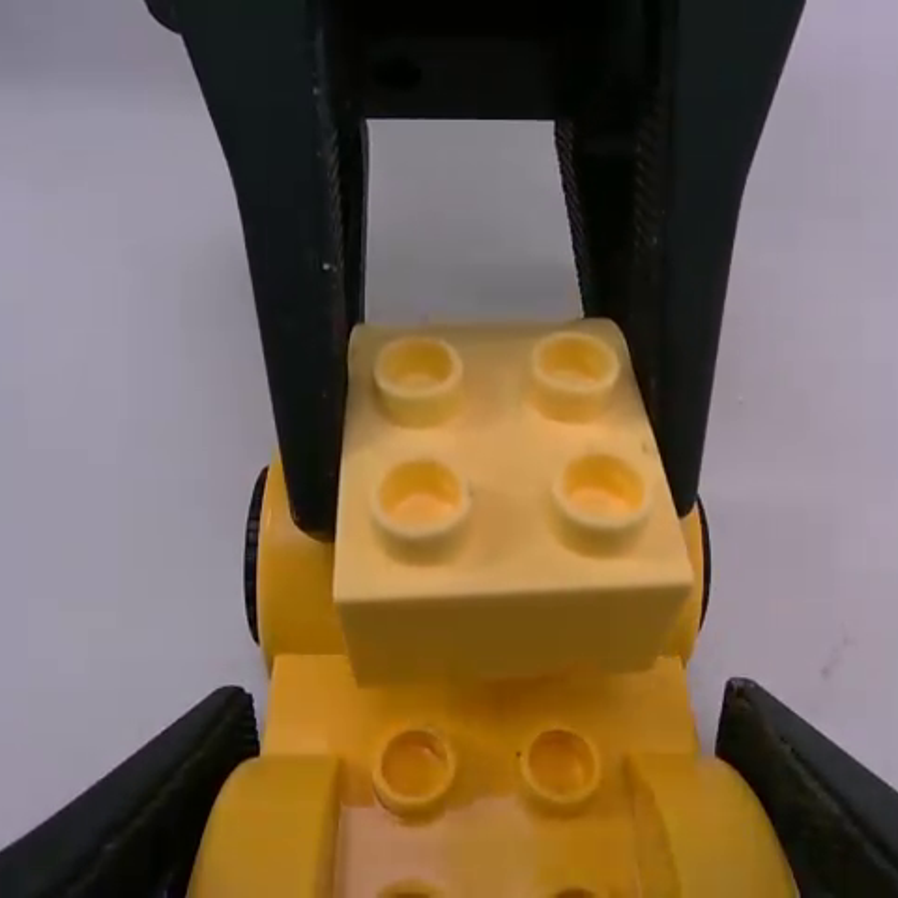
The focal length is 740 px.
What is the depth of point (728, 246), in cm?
7.4
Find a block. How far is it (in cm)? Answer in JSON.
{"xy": [511, 547], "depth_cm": 6.8}
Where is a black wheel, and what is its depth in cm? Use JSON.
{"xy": [259, 491], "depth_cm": 9.5}
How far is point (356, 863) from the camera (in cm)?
7.5
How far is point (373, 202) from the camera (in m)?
0.190
